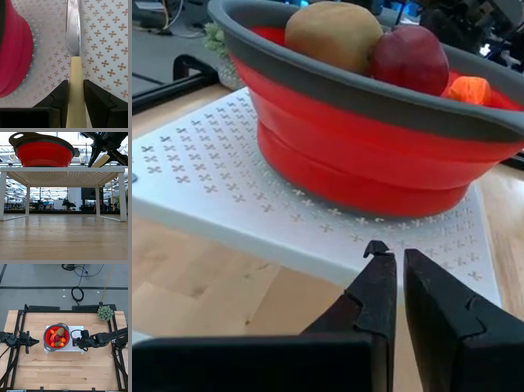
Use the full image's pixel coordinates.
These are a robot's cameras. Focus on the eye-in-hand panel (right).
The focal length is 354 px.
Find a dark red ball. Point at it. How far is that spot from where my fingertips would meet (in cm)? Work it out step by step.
Where the fingertips would meet: pixel (397, 261), depth ≈ 11.0 cm
Dark red ball: pixel (411, 57), depth ≈ 19.8 cm
Ahead = object depth − fingertip depth = 19.8 − 11.0 = 8.8 cm
Right of the fingertips ≈ 1.6 cm
Down from the fingertips ≈ -9.9 cm
Straight-line distance = √(ahead² + right² + down²) = √(8.8² + 1.6² + (-9.9)²) = 13.3 cm
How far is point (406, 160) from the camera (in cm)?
15.6
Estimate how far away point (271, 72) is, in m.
0.146
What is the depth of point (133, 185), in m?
0.179
